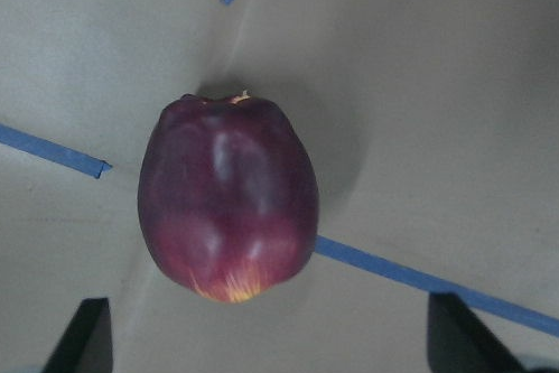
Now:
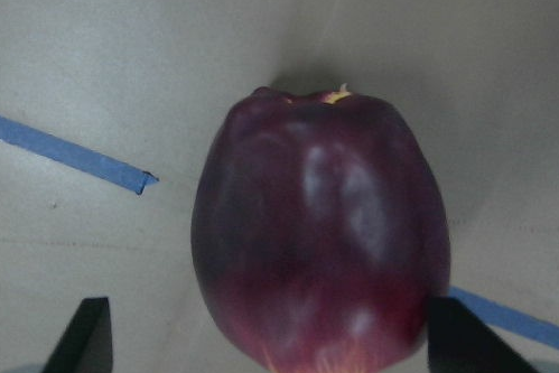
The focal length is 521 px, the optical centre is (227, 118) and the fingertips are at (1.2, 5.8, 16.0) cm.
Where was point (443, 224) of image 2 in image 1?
[312, 180]
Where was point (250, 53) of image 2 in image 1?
[179, 68]
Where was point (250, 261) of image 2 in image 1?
[179, 215]
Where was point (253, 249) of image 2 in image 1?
[181, 205]
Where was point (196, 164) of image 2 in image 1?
[140, 153]
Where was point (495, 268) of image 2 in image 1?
[367, 226]
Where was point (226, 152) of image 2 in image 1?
[160, 140]
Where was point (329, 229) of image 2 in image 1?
[232, 188]
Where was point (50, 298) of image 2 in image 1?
[28, 264]
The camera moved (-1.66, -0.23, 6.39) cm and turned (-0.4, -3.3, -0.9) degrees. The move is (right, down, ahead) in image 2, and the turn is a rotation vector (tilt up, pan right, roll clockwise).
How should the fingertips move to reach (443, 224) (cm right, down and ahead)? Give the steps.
In image 1: (312, 180)
Lens distortion: small
Corrected for the turn = (312, 180) rotated by (0.4, 3.3, 0.9) degrees = (342, 179)
Parallax in x = 342 - 443 = -101 px
Pixels from centre = 342 - 227 = 115 px
Depth = (focal length * move right - pixels from centre * move ahead) / parallax = (521 * (-1.66) - 115 * 6.39) / (-101) = (-864.86 - 734.85) / (-101) = -1599.71 / (-101) = 15.8 cm
Right of the camera = (x - centre x) * depth / focal length = (443 - 227) * 15.8 / 521 = 6.6 cm
Down from the camera = (y - centre y) * depth / focal length = (224 - 118) * 15.8 / 521 = 3.2 cm
From the fingertips = (right, down, depth) - fingertips = (6.6, 3.2, 15.8) - (1.2, 5.8, 16.0) = (5.4, -2.6, -0.2) cm
Between the fingers? no
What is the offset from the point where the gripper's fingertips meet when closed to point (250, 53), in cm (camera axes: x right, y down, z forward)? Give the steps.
In image 1: (179, 68)
Lens distortion: small
Corrected for the turn = (179, 68) rotated by (0.4, 3.3, 0.9) degrees = (210, 64)
Parallax in x = 210 - 250 = -40 px
Pixels from centre = 210 - 227 = -17 px
Depth = (focal length * move right - pixels from centre * move ahead) / parallax = (521 * (-1.66) - (-17) * 6.39) / (-40) = (-864.86 - (-108.63)) / (-40) = -756.23 / (-40) = 18.9 cm
Right of the camera = (x - centre x) * depth / focal length = (250 - 227) * 18.9 / 521 = 0.8 cm
Down from the camera = (y - centre y) * depth / focal length = (53 - 118) * 18.9 / 521 = -2.4 cm
From the fingertips = (right, down, depth) - fingertips = (0.8, -2.4, 18.9) - (1.2, 5.8, 16.0) = (-0.4, -8.2, 2.9) cm
Between the fingers? no
